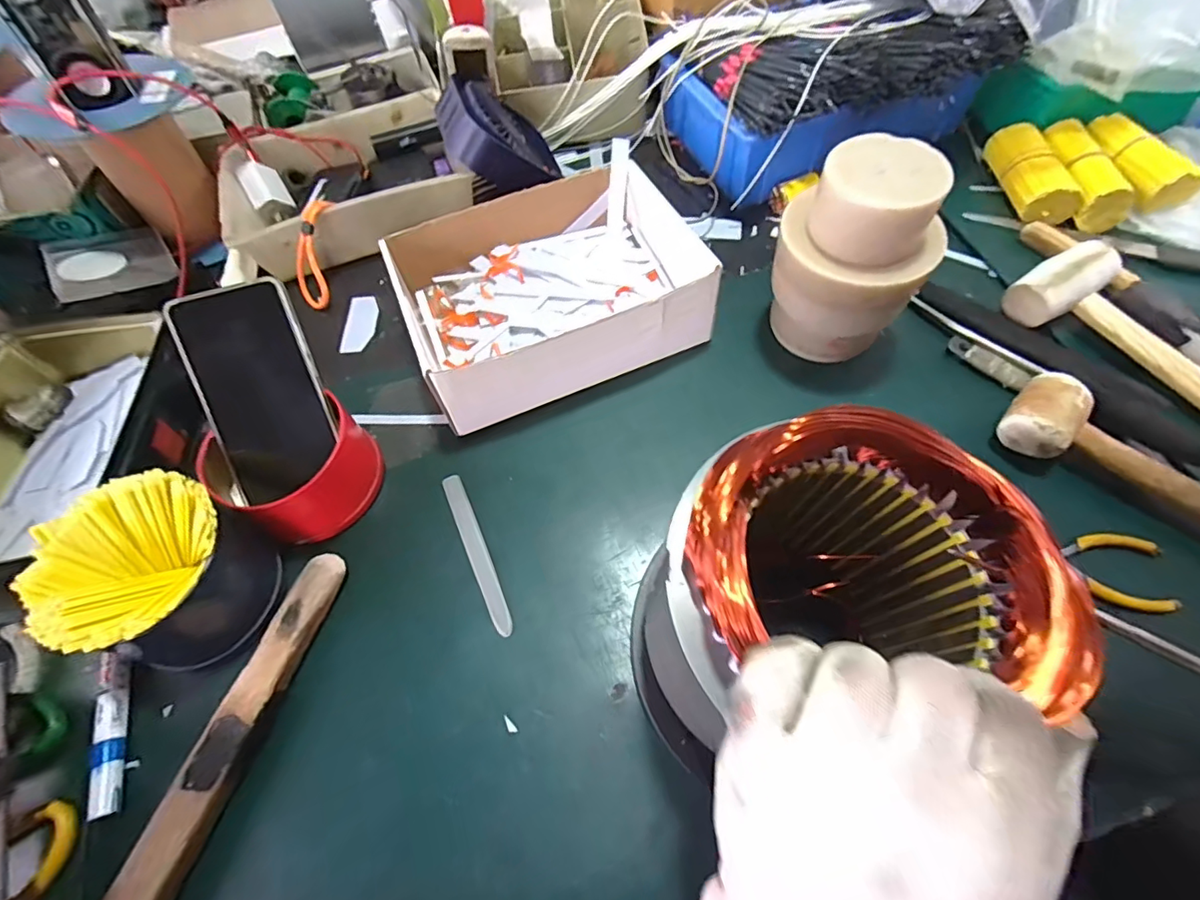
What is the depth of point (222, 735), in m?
0.296
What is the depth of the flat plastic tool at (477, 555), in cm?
38.8
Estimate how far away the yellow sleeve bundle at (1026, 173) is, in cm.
52.3
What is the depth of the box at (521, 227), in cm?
46.1
